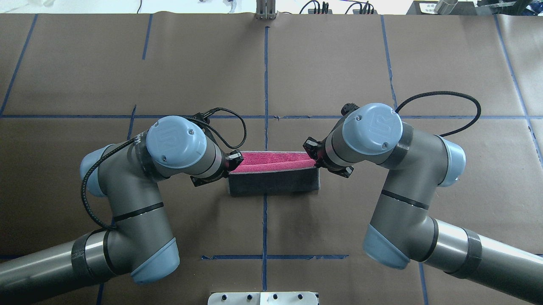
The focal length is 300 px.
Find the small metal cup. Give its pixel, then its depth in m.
(443, 6), 1.080 m
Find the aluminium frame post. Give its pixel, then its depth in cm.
(265, 9), 99.2 cm
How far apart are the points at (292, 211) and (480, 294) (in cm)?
50.6
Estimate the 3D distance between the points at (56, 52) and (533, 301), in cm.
134.7
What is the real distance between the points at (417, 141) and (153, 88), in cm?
78.3
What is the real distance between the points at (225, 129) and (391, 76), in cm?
55.4
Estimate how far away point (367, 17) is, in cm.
103.9
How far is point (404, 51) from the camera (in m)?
0.985
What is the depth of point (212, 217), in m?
0.791
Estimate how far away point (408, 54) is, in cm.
98.2
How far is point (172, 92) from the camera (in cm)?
92.7
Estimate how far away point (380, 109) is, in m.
0.435
